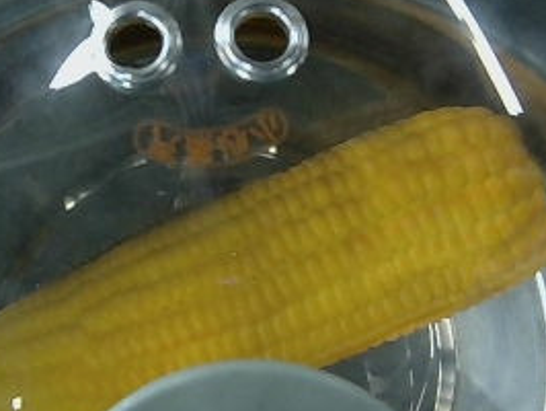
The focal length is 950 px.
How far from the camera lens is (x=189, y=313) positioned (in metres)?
0.22

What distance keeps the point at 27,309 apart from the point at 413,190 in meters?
0.10

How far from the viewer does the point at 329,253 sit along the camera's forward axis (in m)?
0.22

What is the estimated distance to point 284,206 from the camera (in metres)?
0.23

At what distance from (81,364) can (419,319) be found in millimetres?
81

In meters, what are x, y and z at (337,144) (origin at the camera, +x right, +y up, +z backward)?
(0.017, 0.016, -0.250)

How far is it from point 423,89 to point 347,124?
25 mm

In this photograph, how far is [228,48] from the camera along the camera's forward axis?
0.754ft

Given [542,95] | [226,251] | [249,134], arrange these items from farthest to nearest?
1. [249,134]
2. [226,251]
3. [542,95]

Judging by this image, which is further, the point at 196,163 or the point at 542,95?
the point at 196,163

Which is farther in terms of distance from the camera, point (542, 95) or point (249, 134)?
point (249, 134)

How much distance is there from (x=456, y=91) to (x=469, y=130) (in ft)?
0.03

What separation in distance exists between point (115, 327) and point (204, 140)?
60 mm

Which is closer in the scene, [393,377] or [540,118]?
[540,118]

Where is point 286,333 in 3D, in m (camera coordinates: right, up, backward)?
(0.003, -0.030, -0.224)

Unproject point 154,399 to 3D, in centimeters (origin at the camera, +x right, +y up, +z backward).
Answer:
(-1.8, -3.0, -14.9)

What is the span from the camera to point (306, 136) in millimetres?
259

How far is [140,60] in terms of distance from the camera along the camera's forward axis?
224 mm

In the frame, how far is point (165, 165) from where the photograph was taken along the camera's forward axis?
258 millimetres

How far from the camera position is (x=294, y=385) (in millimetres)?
150

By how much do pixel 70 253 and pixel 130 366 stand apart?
0.152 ft

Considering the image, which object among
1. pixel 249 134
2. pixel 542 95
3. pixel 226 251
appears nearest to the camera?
pixel 542 95

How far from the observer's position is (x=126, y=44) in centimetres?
21.6
